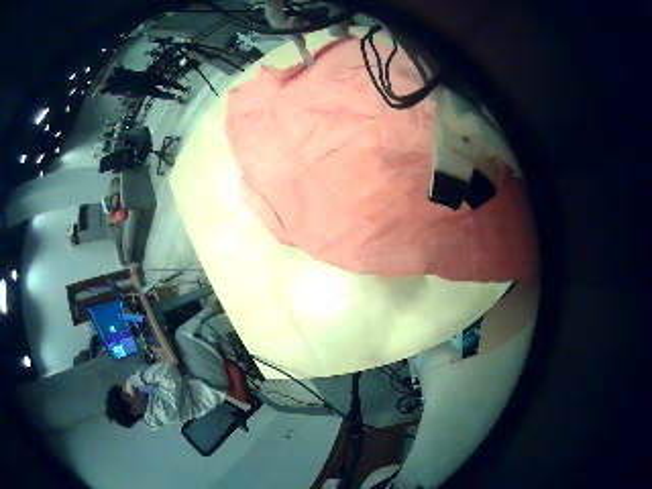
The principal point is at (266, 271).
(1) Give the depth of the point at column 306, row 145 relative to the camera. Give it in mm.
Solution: 185 mm
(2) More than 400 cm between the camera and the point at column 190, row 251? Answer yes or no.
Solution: no
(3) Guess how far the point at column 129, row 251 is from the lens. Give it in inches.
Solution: 106.5 in
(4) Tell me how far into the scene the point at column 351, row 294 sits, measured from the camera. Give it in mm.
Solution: 232 mm
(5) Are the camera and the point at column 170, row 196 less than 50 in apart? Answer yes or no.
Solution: no
